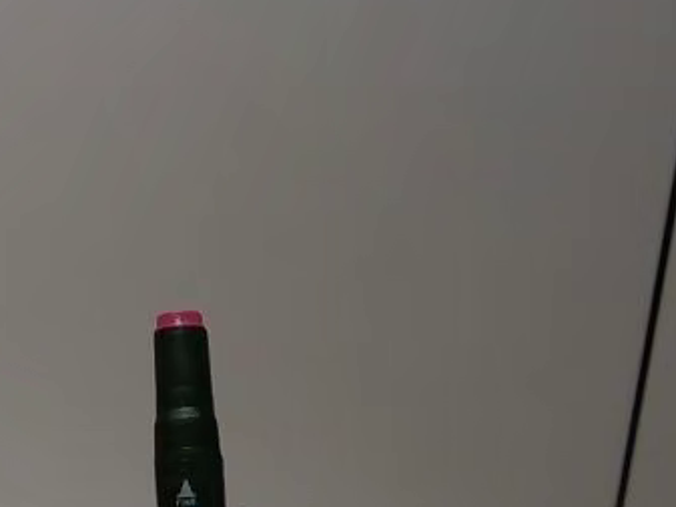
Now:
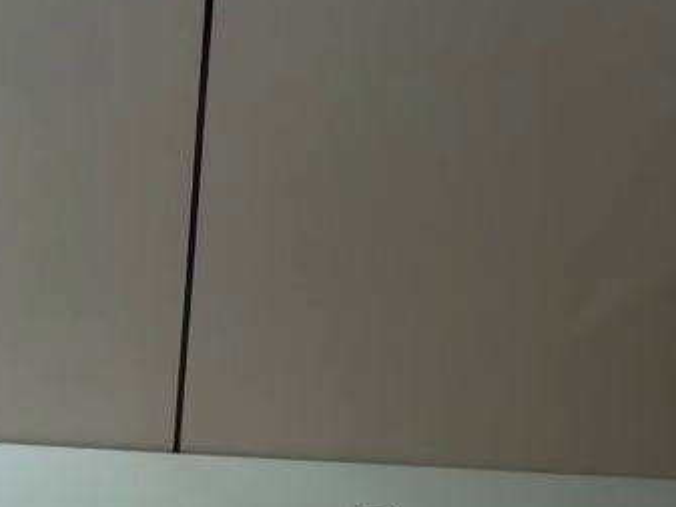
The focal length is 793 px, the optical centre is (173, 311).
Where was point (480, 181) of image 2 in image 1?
out of view
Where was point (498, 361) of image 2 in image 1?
out of view
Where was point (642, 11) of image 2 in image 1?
out of view
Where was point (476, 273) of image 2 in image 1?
out of view
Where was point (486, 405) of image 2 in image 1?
out of view
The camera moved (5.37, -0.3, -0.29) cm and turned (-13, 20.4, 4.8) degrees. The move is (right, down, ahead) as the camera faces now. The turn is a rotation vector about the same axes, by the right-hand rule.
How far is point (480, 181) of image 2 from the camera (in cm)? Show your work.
Match in image 1: out of view, so can't triangulate
Estimated depth ≈ 42.6 cm
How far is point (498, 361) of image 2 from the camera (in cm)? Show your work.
Match in image 1: out of view, so can't triangulate
Estimated depth ≈ 47.7 cm
